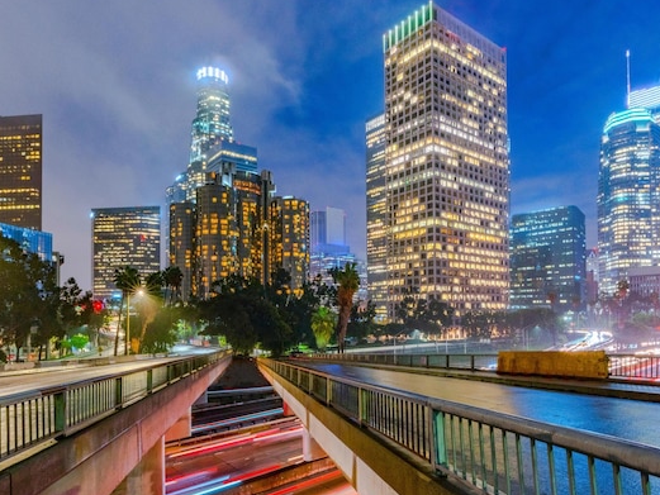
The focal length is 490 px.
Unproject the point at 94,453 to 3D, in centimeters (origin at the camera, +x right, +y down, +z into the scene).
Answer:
(-484, 425, 987)

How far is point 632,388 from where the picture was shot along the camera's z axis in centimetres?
1584

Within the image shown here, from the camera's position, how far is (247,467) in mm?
32908

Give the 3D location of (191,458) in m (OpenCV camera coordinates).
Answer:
(-9.93, 15.21, 34.75)

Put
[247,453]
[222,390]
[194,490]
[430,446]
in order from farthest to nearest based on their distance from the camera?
[222,390]
[247,453]
[194,490]
[430,446]

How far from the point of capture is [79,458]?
29.6 feet

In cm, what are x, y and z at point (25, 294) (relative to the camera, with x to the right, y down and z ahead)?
(-3374, 523, 5307)

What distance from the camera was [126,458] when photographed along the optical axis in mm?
12103

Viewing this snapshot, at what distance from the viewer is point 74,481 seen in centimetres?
878

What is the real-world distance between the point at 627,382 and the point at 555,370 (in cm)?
352

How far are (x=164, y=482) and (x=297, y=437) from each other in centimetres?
1770

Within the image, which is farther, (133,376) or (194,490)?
(194,490)

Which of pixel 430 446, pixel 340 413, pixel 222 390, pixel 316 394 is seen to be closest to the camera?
pixel 430 446

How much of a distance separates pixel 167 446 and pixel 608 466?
36239mm

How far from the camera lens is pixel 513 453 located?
8.40 m

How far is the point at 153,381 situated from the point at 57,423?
9147 mm

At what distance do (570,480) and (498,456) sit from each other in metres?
4.97

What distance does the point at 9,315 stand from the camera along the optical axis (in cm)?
5161

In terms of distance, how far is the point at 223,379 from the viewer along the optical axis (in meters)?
71.1

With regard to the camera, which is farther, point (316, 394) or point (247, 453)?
point (247, 453)

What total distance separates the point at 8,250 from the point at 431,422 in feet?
196

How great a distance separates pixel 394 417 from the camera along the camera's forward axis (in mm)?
8112
